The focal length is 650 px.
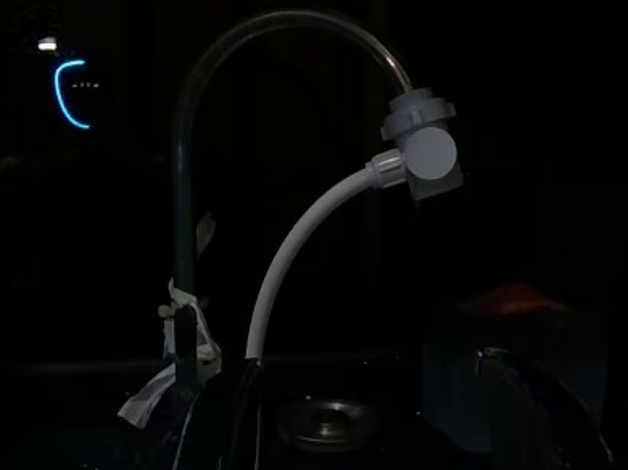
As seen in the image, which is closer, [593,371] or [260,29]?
[260,29]

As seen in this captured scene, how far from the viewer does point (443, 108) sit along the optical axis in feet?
1.29

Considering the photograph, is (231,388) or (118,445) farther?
(118,445)

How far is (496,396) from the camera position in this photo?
9.8cm

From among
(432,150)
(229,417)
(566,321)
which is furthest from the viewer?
(566,321)

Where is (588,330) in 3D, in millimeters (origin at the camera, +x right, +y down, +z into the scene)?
(216, 75, 505)

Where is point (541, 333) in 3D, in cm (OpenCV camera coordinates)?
(17.5, 7.6, 49.4)

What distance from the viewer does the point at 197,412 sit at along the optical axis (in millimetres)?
86

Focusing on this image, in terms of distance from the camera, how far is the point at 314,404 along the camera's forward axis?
54.0cm

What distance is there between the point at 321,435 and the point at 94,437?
0.594 ft

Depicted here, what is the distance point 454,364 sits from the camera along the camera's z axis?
1.666 feet

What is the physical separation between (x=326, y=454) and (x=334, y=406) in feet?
0.16

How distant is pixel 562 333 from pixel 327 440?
0.20 m

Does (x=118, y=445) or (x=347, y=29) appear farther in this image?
(x=118, y=445)

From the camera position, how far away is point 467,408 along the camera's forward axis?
506mm

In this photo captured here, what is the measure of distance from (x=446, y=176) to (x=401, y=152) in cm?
3.0

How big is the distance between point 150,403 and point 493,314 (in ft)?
0.85

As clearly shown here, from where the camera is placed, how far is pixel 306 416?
0.53 m

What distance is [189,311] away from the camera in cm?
44.4

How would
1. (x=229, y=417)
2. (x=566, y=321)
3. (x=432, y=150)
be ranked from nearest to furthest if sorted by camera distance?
(x=229, y=417) < (x=432, y=150) < (x=566, y=321)

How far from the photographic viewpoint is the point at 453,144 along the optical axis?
368mm

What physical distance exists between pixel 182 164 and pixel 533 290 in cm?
30.0

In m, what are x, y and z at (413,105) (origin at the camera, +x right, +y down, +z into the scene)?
(0.059, -0.077, 0.392)
